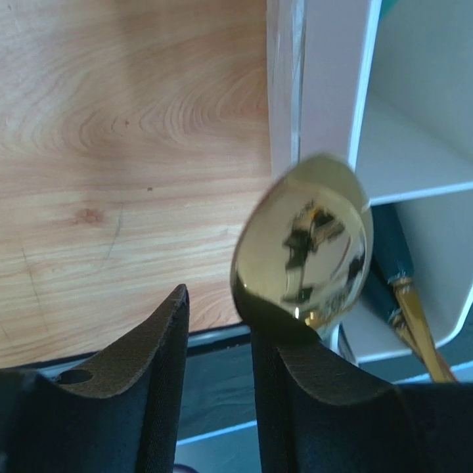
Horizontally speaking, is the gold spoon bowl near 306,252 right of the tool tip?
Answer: yes
